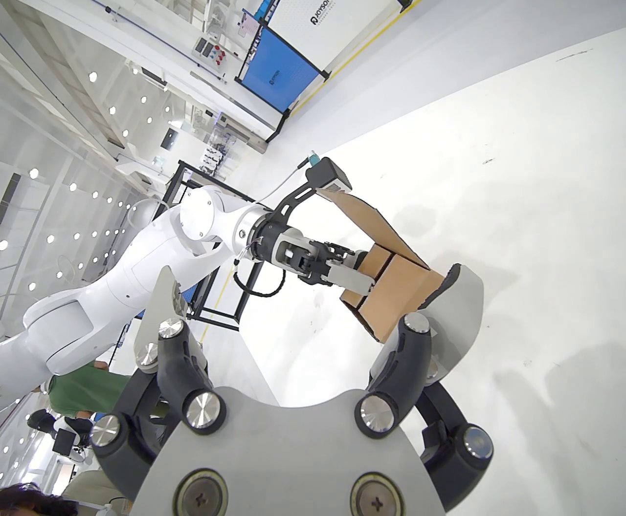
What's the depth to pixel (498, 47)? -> 3.7 feet
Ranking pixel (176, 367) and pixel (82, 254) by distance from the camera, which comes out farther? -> Pixel (82, 254)
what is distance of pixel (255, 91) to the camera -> 12.9 feet
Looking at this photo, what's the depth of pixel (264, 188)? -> 11.8 feet
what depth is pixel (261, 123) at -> 13.6 feet
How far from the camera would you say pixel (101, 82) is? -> 11.9 feet
